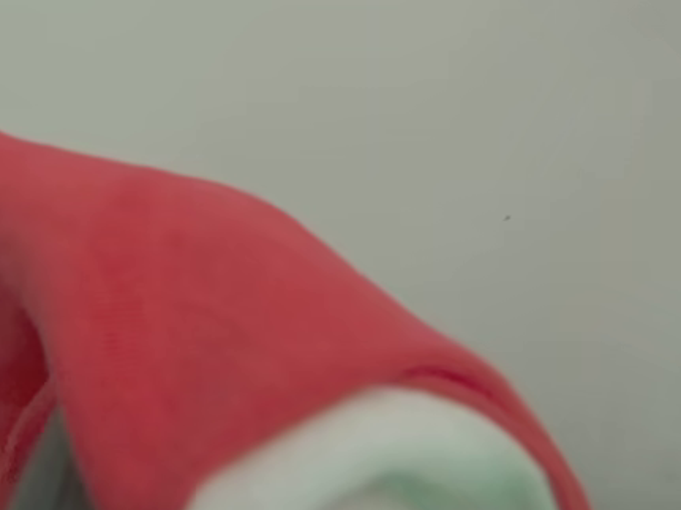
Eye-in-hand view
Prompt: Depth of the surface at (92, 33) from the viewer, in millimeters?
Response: around 489 millimeters

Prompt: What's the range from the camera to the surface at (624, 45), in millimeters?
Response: around 656 millimeters

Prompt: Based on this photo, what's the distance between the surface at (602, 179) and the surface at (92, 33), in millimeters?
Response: around 441 millimeters

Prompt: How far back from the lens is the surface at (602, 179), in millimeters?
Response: around 696 millimeters

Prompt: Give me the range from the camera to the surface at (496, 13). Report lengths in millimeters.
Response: around 601 millimeters

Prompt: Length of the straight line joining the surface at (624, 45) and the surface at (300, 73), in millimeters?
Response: around 274 millimeters

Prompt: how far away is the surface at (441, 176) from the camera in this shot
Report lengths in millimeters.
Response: around 633 millimeters

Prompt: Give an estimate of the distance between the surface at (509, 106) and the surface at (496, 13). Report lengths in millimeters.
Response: around 75 millimeters

